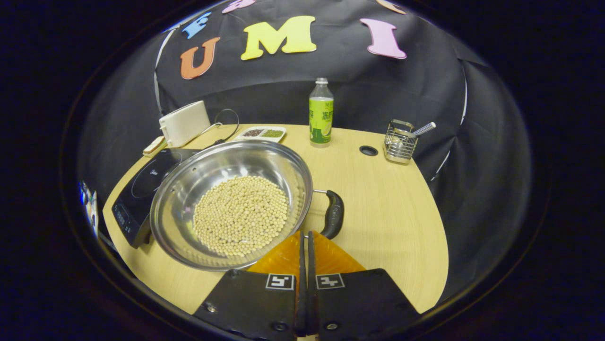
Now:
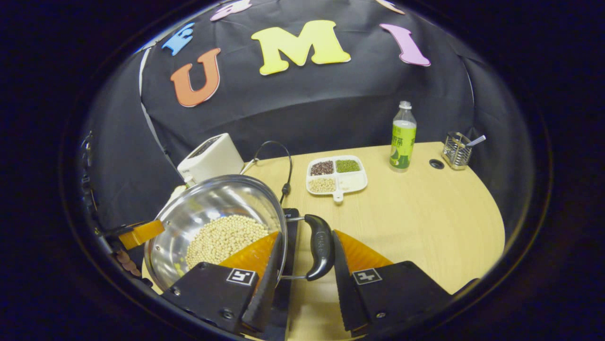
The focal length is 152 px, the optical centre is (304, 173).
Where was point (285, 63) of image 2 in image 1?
[260, 51]
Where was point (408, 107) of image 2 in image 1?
[323, 82]
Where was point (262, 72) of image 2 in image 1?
[242, 57]
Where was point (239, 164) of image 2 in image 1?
[205, 125]
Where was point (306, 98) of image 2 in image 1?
[270, 80]
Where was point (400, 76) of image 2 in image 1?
[362, 66]
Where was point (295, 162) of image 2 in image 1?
[240, 128]
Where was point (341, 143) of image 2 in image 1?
[293, 122]
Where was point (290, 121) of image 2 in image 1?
[254, 97]
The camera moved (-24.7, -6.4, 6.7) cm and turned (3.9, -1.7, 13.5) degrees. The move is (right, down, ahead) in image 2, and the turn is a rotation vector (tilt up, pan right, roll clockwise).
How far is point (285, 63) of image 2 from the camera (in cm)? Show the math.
In image 1: (260, 51)
Lens distortion: too large to triangulate
Depth by eye ≈ 42.5 cm
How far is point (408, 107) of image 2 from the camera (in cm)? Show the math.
In image 1: (323, 82)
Lens distortion: too large to triangulate
Depth by eye ≈ 26.2 cm
